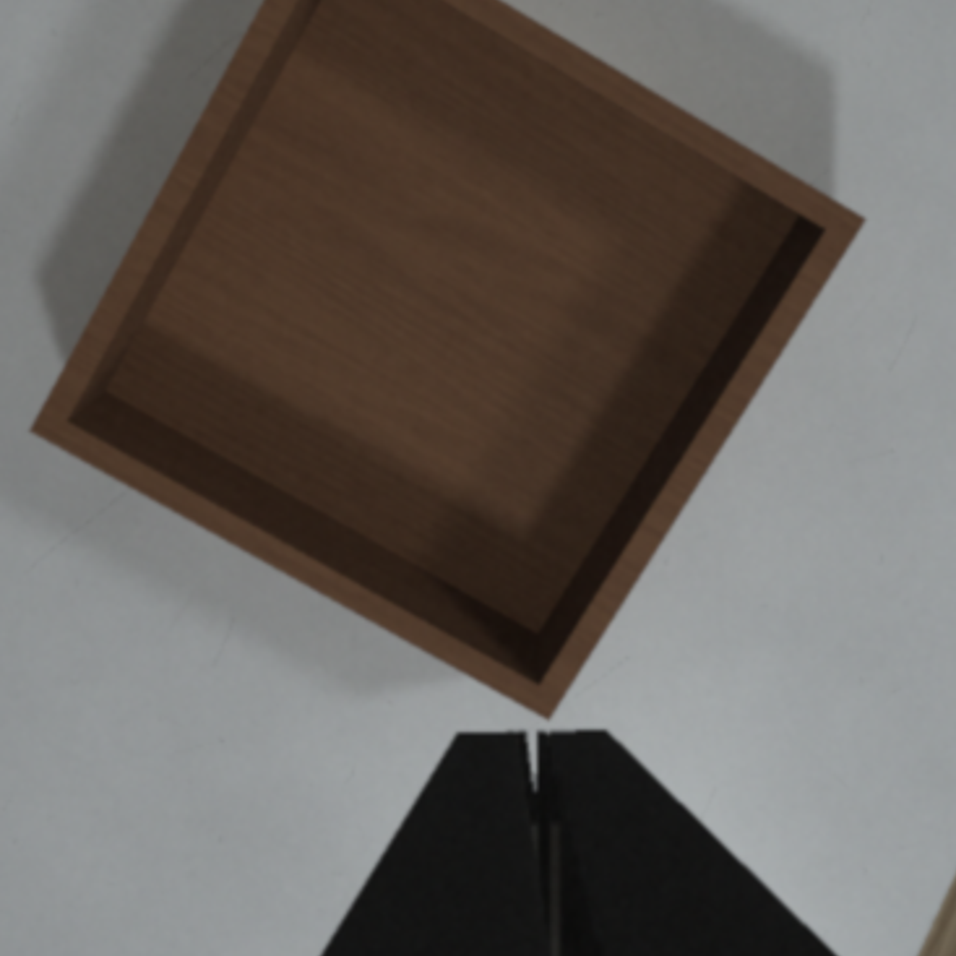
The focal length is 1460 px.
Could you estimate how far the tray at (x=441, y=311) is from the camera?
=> Looks like 421 mm.
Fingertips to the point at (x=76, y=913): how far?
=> 382 mm.
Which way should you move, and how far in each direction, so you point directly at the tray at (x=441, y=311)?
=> The offset is 8 mm left and 4 mm up.
